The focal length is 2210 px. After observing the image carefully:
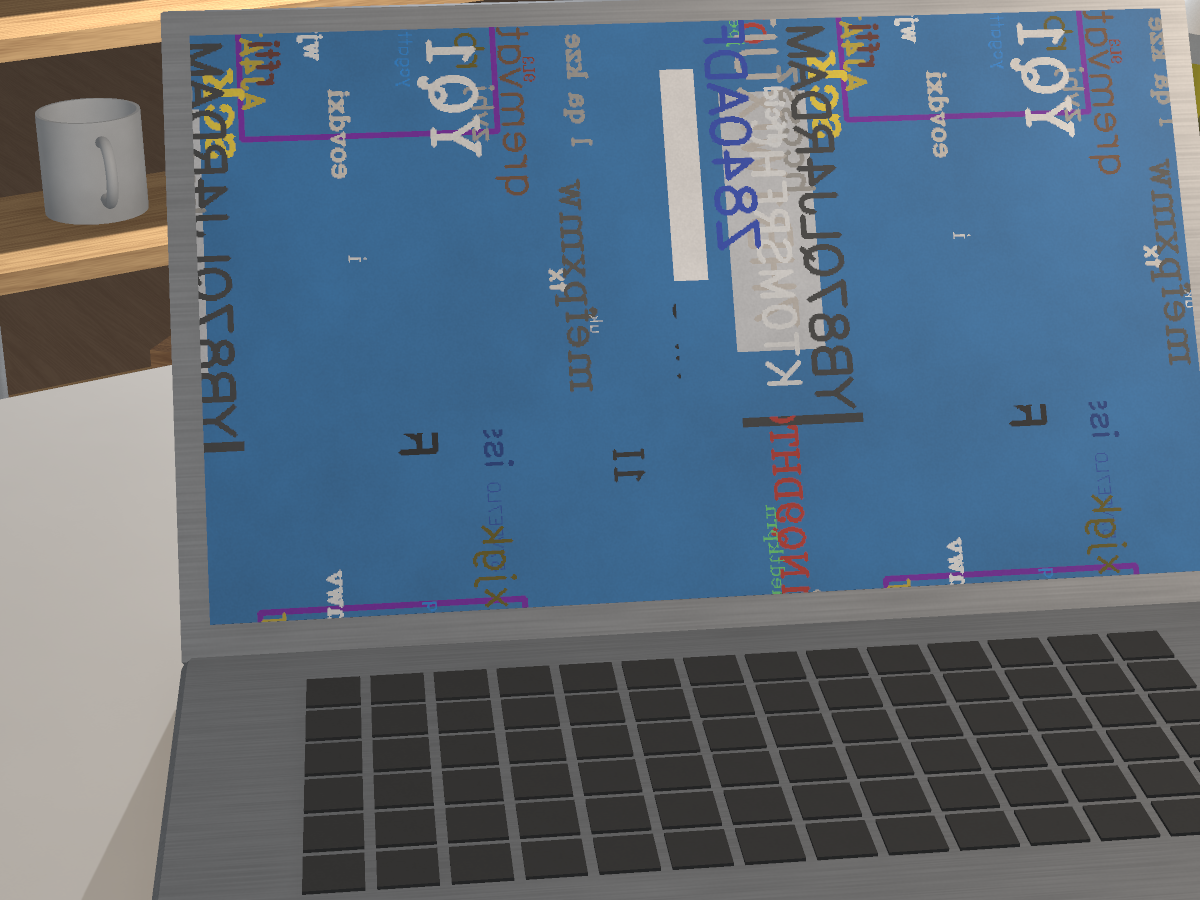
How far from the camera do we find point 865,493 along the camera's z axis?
70.5 centimetres

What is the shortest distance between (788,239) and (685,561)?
0.11 meters

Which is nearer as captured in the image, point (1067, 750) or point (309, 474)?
point (1067, 750)

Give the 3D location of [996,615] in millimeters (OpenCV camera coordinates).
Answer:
(126, 52, 702)

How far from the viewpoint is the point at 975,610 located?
703mm

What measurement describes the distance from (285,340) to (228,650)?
0.324 feet

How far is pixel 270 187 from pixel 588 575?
0.16 metres

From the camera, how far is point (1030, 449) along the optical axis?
2.339ft

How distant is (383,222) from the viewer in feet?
2.32

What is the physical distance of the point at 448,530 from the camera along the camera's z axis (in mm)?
691

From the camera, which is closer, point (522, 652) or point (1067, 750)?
point (1067, 750)

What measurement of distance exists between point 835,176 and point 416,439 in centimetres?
16.2

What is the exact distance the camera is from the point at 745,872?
1.873 ft

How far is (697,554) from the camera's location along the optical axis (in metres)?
0.70

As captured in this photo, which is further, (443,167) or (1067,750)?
(443,167)

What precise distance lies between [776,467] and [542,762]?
13.7 cm

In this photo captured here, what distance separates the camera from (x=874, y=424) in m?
0.71

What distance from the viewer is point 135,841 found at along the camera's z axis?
607mm

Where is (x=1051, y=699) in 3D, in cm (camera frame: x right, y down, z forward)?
(13.3, 7.3, 65.0)

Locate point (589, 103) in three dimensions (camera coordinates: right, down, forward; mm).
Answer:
(-3, -112, 719)

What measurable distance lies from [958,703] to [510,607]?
141 millimetres
